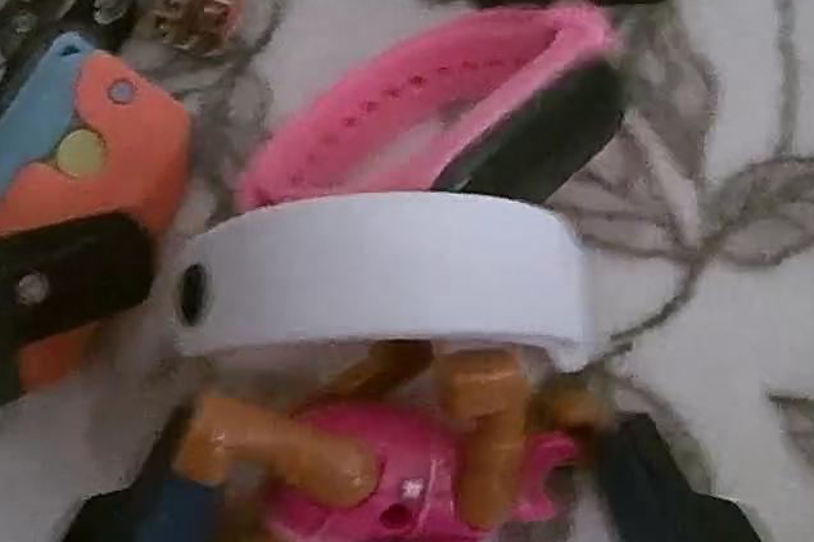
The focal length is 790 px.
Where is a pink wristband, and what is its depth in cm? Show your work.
Position in the image: (293, 163)
Edge pixels: (266, 143), (613, 68)
Size in the image = √((613 - 266)² + (143 - 68)²) = 355 px
Physical size ≈ 6.3 cm
Depth = focal length × physical size / size in the image = 790 × 6.3 / 355 = 14.0 cm
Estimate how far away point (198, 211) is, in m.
0.17
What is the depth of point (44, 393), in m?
0.16
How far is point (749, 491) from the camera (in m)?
0.12
